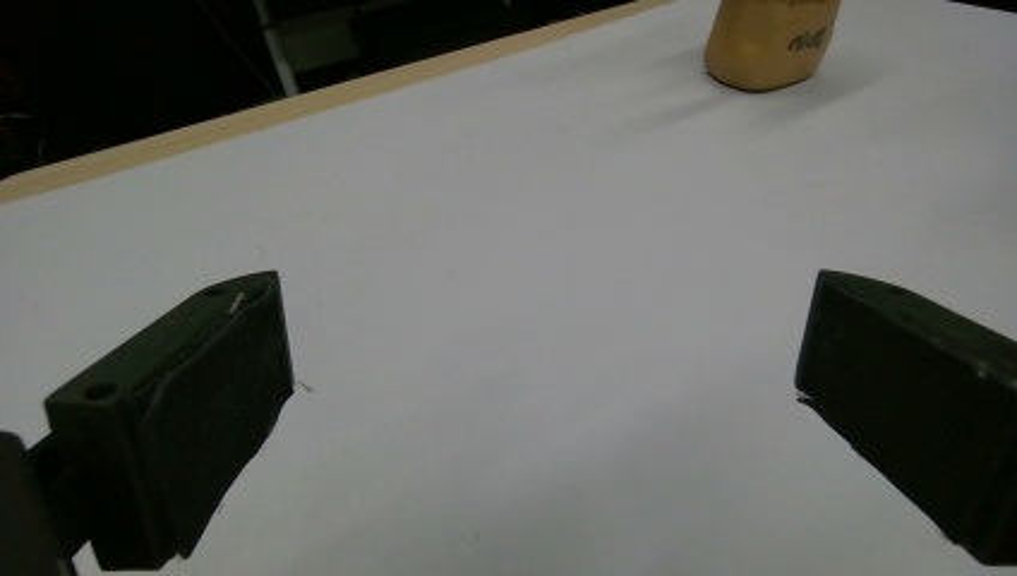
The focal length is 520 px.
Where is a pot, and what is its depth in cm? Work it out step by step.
Position in the image: (773, 42)
Edge pixels: (706, 46), (826, 46)
Size in pixels = 826 - 706 = 120 px
Real size: about 8.0 cm
Distance from the camera = focal length * real size / size in pixels = 520 * 8.0 / 120 = 34.7 cm
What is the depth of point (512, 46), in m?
0.516
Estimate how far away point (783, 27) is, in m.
0.340
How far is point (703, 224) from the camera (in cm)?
26.9
